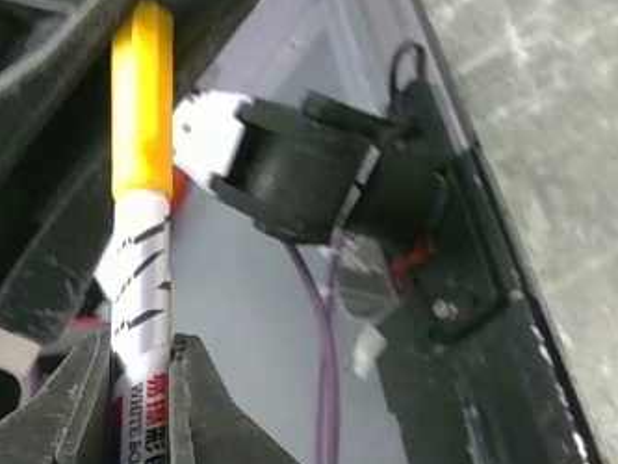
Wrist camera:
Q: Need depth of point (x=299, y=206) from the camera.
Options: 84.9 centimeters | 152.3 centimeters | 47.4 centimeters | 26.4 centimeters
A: 47.4 centimeters
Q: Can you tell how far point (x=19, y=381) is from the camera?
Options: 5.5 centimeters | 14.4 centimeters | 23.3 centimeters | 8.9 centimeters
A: 23.3 centimeters
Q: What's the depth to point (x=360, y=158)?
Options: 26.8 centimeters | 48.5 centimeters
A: 48.5 centimeters
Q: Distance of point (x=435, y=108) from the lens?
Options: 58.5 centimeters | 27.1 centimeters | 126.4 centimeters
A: 58.5 centimeters
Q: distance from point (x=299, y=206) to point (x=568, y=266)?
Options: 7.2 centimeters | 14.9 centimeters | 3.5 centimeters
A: 14.9 centimeters
